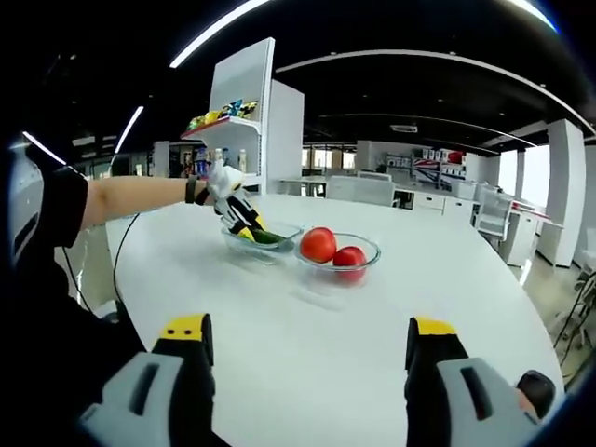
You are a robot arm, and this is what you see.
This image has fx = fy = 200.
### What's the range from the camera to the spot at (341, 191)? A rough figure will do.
129 cm

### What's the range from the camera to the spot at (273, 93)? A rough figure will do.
267 cm

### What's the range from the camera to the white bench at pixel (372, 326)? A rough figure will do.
25 cm

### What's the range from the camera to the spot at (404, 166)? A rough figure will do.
665 cm

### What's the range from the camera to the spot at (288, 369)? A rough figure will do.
18 cm

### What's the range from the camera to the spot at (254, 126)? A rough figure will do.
119 cm

